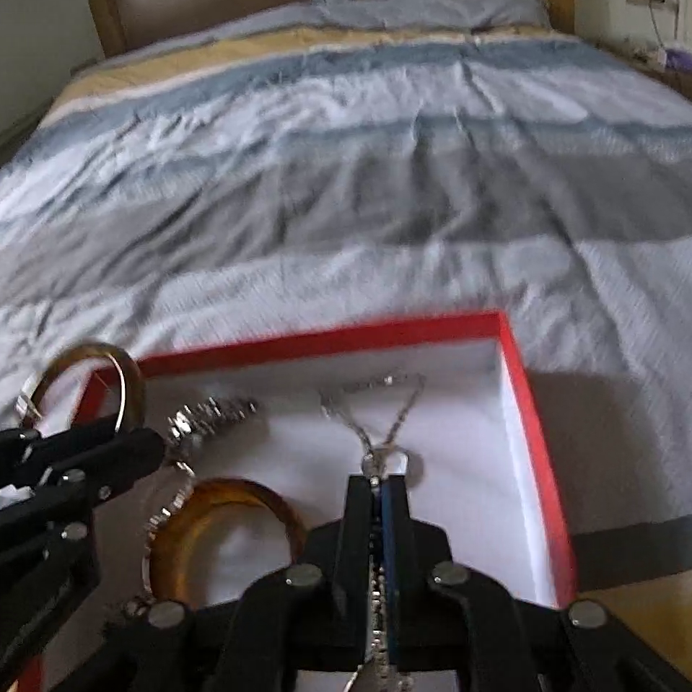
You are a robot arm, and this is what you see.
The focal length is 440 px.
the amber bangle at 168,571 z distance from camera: 161 millimeters
